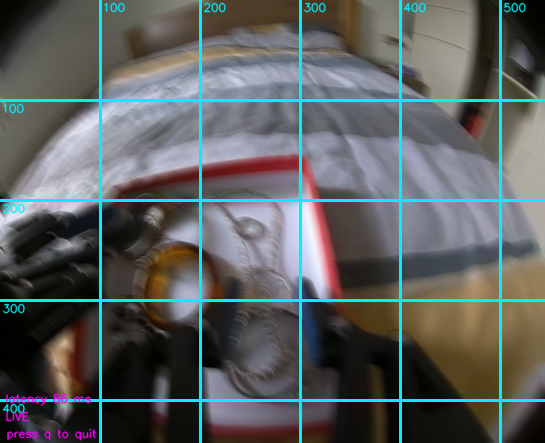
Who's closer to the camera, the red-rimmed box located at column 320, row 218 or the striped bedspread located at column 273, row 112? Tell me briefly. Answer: The red-rimmed box.
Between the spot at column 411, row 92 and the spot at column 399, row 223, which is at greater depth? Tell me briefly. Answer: That would be the spot at column 411, row 92.
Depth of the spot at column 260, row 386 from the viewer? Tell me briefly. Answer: Approximately 11.2 centimeters.
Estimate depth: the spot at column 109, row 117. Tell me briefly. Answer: Roughly 47.8 centimeters from the viewpoint.
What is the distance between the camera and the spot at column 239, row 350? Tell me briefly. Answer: I'd say 12.9 centimeters.
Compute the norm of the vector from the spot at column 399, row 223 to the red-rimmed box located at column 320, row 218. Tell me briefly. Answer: I'd say 9.3 centimeters.
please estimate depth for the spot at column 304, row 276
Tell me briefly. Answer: Close to 15.6 centimeters.
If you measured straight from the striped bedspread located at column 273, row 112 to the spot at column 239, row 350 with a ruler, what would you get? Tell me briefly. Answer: Looks like 32.9 centimeters.
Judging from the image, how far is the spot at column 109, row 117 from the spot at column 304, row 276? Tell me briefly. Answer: They're about 77.6 centimeters apart.
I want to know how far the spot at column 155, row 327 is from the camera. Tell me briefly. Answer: Approximately 13.3 centimeters.
